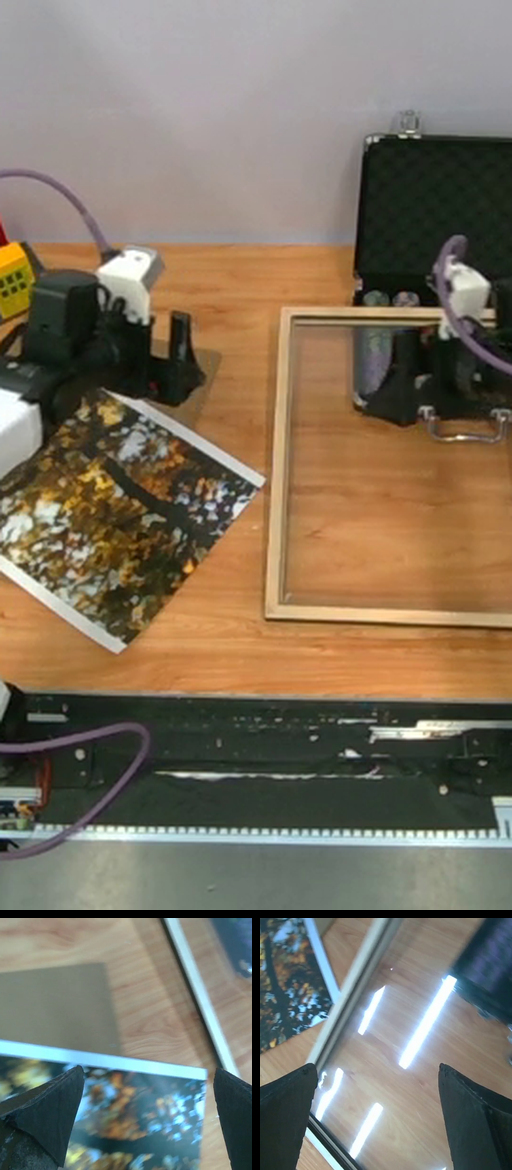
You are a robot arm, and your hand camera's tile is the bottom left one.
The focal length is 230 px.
Prompt: How far is the plain brown backing board located at (18, 1007) from the end of the gripper fingers, in centimetres? Number only.
Response: 23.1

